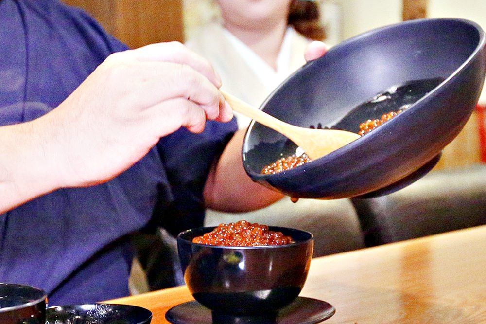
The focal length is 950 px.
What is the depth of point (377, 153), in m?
0.763
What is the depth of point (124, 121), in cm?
82.2
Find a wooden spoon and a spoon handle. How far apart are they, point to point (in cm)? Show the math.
Wooden spoon: pixel (297, 133), depth: about 89.2 cm
Spoon handle: pixel (256, 113), depth: about 87.7 cm
Difference across the image: about 4.2 cm
Depth difference = 89.2 - 87.7 = 1.5 cm
Distance = sqrt(difference across the image^2 + depth difference^2) = sqrt(4.2^2 + 1.5^2) = 4.5 cm
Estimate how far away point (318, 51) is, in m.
0.975
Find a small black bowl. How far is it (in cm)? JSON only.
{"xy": [245, 274], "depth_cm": 76.0}
